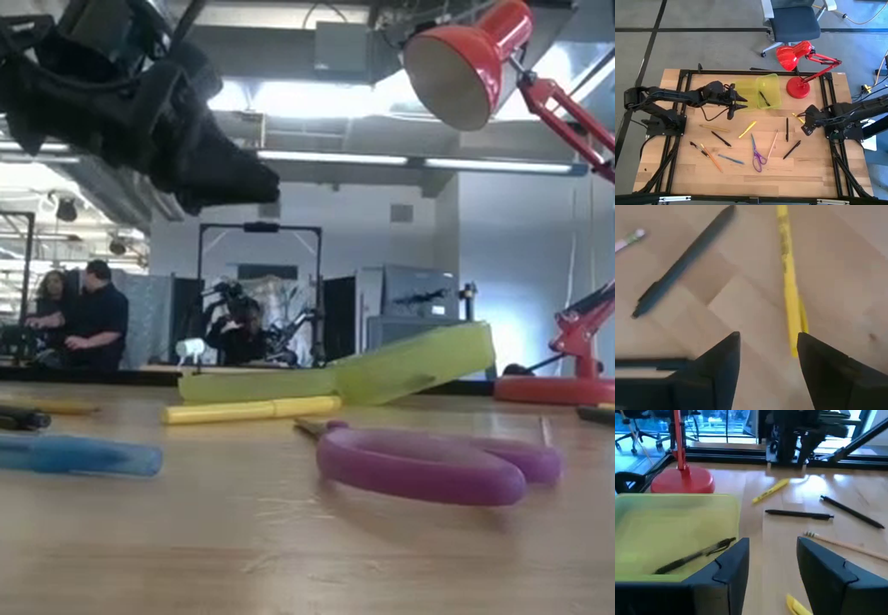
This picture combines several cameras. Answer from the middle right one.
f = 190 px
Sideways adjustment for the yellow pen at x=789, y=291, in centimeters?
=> 2.2 cm right.
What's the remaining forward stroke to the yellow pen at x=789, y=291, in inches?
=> About 2.3 in.
